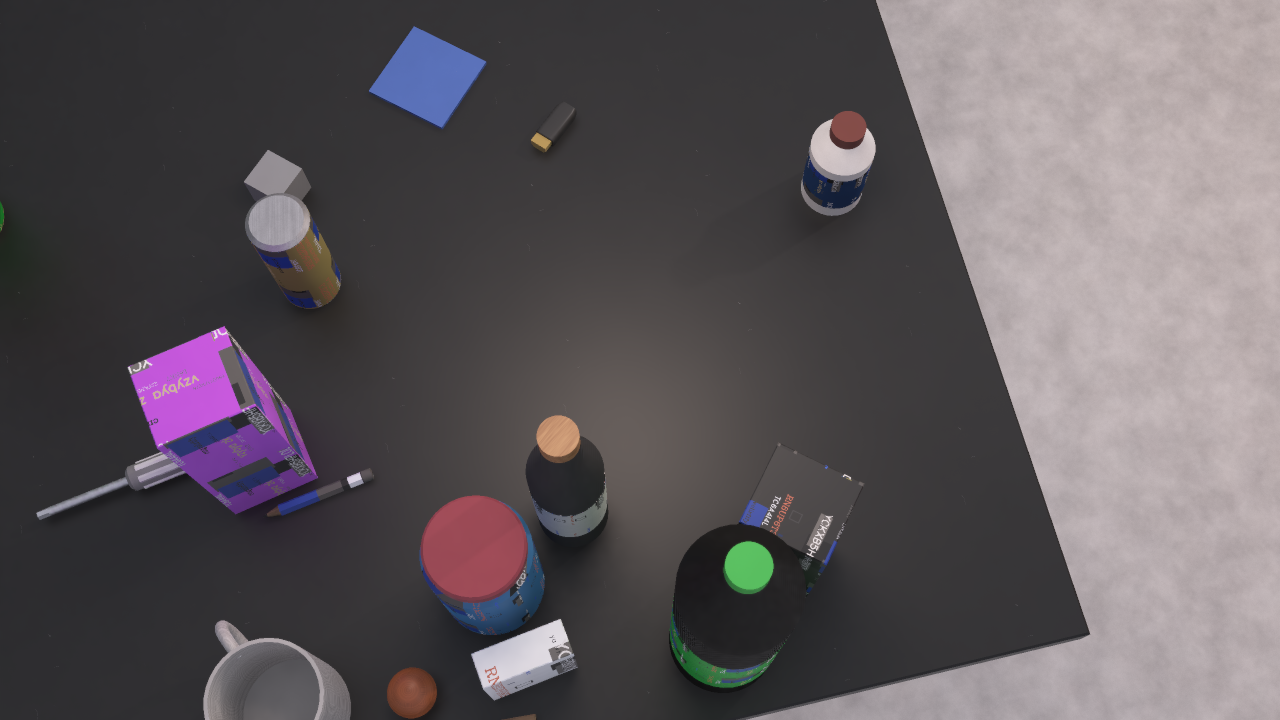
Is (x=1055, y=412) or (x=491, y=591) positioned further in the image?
(x=1055, y=412)

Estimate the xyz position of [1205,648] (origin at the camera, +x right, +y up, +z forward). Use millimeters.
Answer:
(813, -415, 2001)

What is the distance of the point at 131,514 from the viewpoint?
1189mm

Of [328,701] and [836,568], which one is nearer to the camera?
[328,701]

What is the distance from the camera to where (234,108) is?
1.321 m

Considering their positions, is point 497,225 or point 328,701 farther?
point 497,225

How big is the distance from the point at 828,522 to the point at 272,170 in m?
0.611

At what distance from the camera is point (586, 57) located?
1.339m

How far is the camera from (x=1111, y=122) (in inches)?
90.04

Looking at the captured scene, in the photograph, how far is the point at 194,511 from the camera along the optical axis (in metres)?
1.190

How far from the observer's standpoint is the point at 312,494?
3.888 feet

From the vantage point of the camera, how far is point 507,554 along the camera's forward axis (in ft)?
3.352

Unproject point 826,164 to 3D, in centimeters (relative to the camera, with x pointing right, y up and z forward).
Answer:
(16.1, 16.9, 120.6)

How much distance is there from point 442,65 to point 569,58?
0.122 metres

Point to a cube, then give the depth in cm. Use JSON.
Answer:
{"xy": [276, 178], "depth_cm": 125.4}

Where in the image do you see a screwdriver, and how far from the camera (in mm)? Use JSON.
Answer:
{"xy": [133, 477], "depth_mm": 1177}

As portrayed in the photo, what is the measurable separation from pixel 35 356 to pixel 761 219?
663 mm

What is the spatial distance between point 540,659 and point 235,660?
23.3cm

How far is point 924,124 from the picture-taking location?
2.286m
